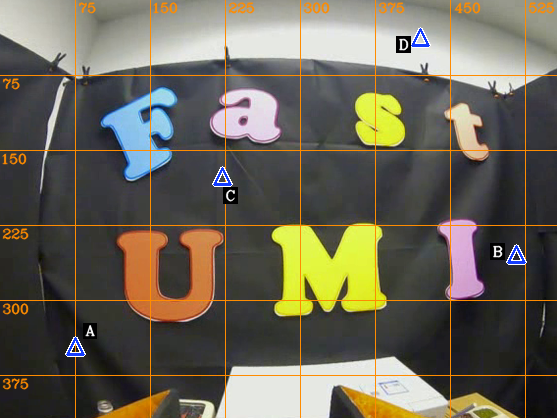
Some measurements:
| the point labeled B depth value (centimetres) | 85.0 |
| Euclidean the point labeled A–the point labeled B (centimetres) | 146.5 |
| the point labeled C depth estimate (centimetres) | 91.5 |
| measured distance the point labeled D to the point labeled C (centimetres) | 120.4 |
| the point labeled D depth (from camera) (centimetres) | 116.5 |
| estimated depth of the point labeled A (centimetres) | 69.0 |
